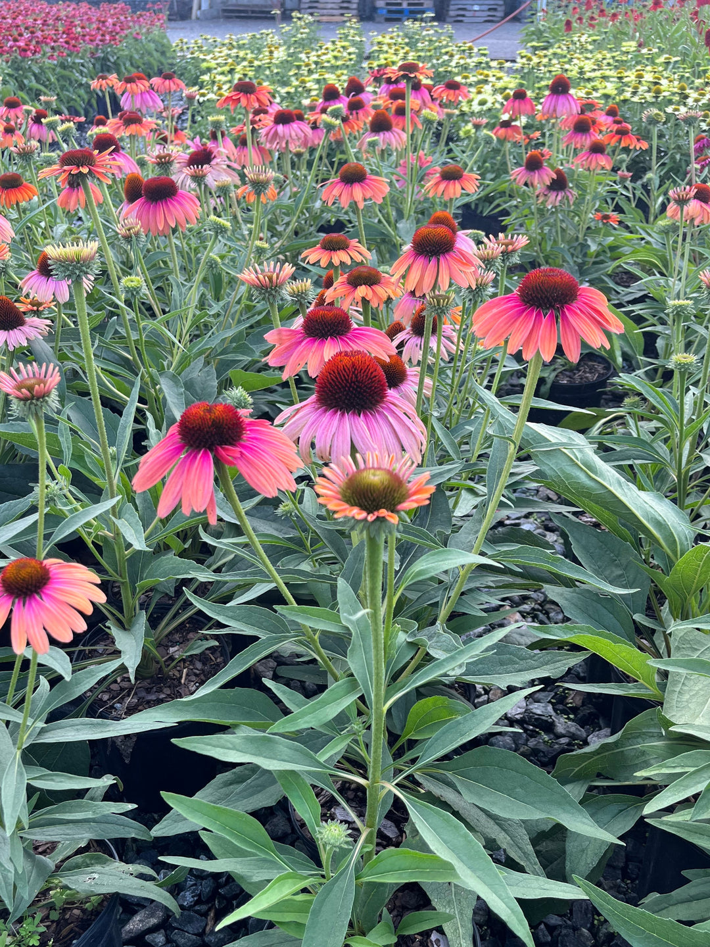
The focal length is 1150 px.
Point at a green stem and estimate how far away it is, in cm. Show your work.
Pixel: (377, 686)
Edge pixels: (371, 859), (380, 533)
Apparent span = sqrt((380 - 371)^2 + (859 - 533)^2) = 326 px
True span ≈ 20.6 cm
Distance = focal length * true span / apparent span = 1150 * 20.6 / 326 = 72.7 cm
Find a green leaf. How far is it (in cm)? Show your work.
Pixel: (518, 790)
Edge pixels: (440, 763), (616, 839)
Apparent span = sqrt((616 - 440)^2 + (839 - 763)^2) = 192 px
True span ≈ 14.1 cm
Distance = focal length * true span / apparent span = 1150 * 14.1 / 192 = 84.5 cm
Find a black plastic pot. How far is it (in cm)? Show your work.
Pixel: (574, 393)
Edge pixels: (536, 422), (613, 365)
Apparent span = sqrt((613 - 536)^2 + (422 - 365)^2) = 96 px
True span ≈ 14.5 cm
Distance = focal length * true span / apparent span = 1150 * 14.5 / 96 = 173.7 cm
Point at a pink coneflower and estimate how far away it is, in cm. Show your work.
Pixel: (214, 445)
Edge pixels: (137, 473), (292, 443)
Apparent span = sqrt((292 - 137)^2 + (473 - 443)^2) = 158 px
True span ≈ 10.4 cm
Distance = focal length * true span / apparent span = 1150 * 10.4 / 158 = 75.7 cm
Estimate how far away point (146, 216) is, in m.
1.370
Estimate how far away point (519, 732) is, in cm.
120.5
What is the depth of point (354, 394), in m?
0.836
